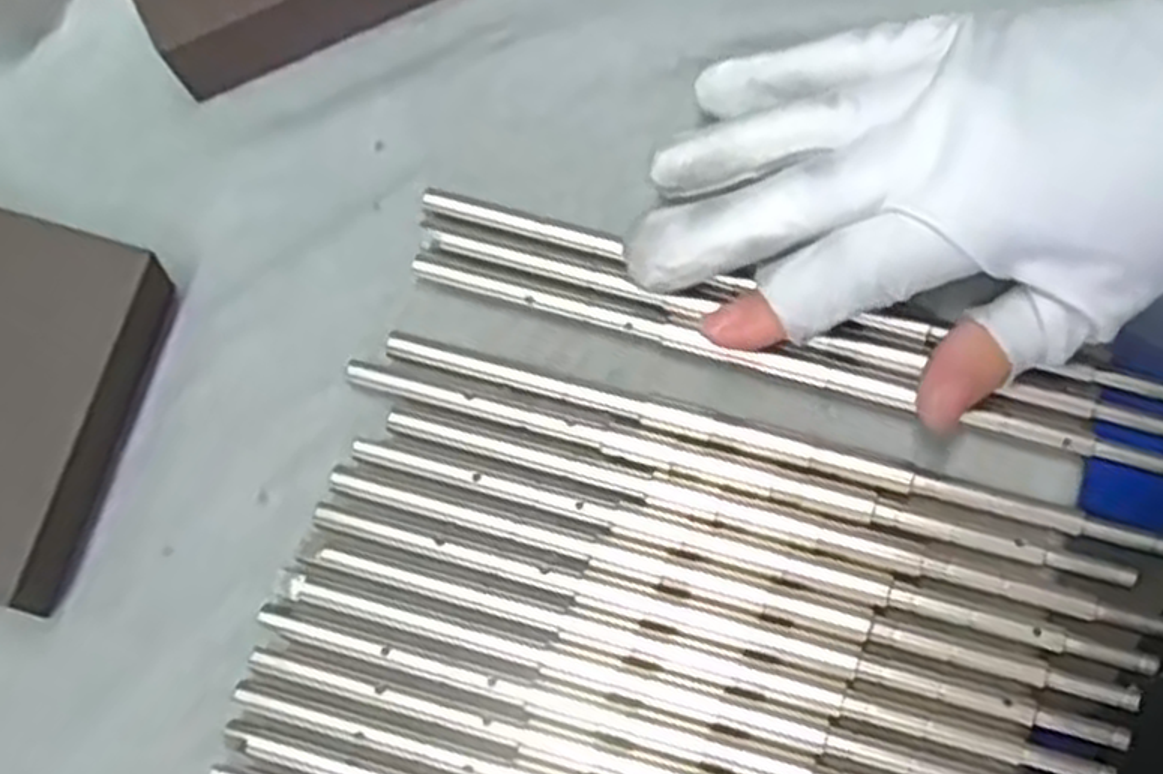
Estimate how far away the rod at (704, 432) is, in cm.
29.6
